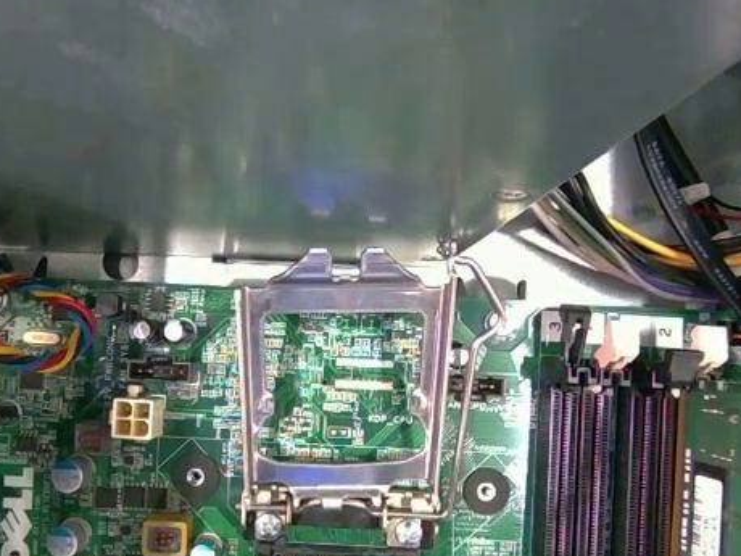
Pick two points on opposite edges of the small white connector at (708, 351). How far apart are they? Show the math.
True span ~ 1.1 cm
Endpoints: (708, 324), (708, 373)
Span in the image = 373 - 324 = 49 px
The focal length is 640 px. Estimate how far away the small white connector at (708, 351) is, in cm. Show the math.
Distance from the camera = focal length * true span / span in the image = 640 * 1.1 / 49 = 14.4 cm
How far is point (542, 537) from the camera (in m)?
0.161
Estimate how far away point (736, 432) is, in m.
0.134
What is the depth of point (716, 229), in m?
0.163
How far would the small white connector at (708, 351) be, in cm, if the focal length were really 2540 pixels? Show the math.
Distance from the camera = focal length * true span / span in the image = 2540 * 1.1 / 49 = 57.0 cm
